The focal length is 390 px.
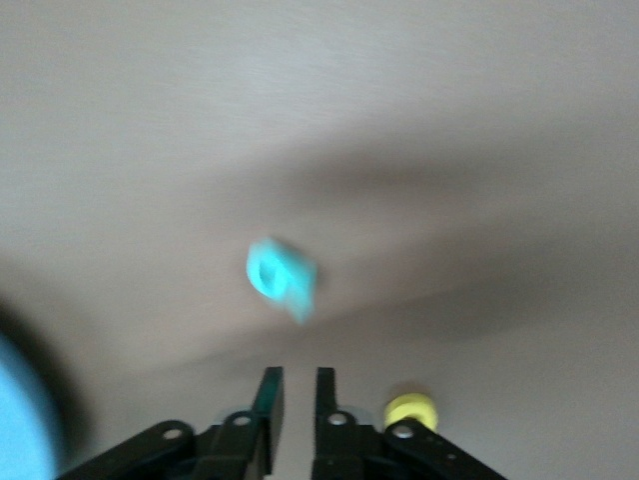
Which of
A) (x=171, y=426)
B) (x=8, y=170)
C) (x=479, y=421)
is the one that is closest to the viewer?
(x=171, y=426)

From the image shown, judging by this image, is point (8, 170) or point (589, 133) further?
point (8, 170)

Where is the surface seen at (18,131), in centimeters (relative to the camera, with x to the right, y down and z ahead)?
(-13.9, -5.1, 17.5)

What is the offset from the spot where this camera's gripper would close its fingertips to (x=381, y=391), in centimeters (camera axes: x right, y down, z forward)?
(4.1, 1.4, 3.7)

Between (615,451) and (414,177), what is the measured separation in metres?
0.181

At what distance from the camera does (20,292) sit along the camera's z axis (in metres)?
0.198

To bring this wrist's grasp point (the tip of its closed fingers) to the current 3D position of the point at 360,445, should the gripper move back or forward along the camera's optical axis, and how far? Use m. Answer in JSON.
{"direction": "back", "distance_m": 0.058}

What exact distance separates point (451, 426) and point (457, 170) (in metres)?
0.134

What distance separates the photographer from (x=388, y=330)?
0.191 m

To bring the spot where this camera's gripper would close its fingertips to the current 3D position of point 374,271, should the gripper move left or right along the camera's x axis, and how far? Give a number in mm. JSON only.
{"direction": "right", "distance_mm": 35}

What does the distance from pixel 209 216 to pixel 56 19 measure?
101mm

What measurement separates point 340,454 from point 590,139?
0.515 feet

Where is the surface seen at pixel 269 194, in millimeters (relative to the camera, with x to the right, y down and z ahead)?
(-24, -23, 175)

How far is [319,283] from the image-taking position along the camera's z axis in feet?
0.610

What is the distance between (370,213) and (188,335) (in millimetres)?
112

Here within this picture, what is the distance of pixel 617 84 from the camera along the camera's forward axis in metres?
0.153

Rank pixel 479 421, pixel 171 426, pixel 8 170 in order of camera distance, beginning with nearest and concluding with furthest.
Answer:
pixel 171 426, pixel 8 170, pixel 479 421

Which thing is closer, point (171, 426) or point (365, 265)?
point (171, 426)

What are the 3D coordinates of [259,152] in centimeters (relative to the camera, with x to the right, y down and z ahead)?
(-2.8, -4.0, 17.0)

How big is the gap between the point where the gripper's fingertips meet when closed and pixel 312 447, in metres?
0.072

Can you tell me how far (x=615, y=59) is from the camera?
0.493ft

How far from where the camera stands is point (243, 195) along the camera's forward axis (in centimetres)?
17.6

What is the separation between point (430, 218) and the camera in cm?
17.3

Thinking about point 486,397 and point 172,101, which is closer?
point 172,101

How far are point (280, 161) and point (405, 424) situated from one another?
0.377 feet

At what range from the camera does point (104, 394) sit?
0.213m

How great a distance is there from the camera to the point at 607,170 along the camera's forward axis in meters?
0.162
